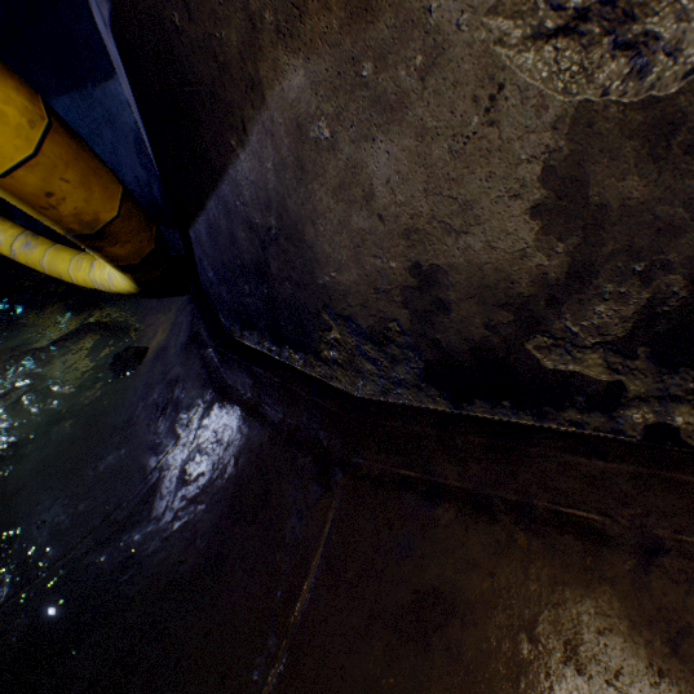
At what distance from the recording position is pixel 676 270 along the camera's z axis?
3.05 feet

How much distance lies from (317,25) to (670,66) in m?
0.74

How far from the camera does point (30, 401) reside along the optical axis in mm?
3071

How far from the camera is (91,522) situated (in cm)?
205

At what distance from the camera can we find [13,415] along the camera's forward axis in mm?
2980

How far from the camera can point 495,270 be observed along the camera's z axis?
111cm

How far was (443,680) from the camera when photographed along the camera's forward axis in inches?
47.3

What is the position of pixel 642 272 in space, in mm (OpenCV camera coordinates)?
(701, -179, 960)

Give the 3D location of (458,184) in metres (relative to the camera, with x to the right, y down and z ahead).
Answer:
(0.28, -0.41, 1.03)

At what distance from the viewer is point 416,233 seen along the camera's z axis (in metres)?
1.14

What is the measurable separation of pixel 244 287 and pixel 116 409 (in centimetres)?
160

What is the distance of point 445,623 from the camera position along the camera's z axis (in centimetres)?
127

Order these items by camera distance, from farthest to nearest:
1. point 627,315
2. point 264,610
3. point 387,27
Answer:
point 264,610 > point 627,315 > point 387,27

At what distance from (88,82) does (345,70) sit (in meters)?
5.63

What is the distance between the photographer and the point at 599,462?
118 centimetres

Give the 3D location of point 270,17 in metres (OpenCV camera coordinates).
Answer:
(-0.19, -0.81, 1.00)

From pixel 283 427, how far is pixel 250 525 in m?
0.42

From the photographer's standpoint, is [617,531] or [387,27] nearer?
[387,27]

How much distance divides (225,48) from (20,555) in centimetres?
234

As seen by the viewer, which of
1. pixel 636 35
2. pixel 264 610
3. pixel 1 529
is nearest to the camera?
pixel 636 35

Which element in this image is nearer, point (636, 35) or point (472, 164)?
point (636, 35)

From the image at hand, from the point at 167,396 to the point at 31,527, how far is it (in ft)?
2.93

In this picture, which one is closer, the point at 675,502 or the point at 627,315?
the point at 627,315
